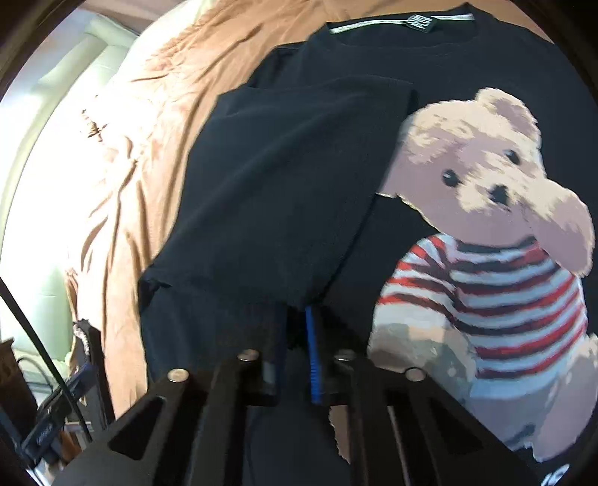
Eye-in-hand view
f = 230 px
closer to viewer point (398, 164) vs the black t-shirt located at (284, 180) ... point (398, 164)
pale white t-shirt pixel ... not visible
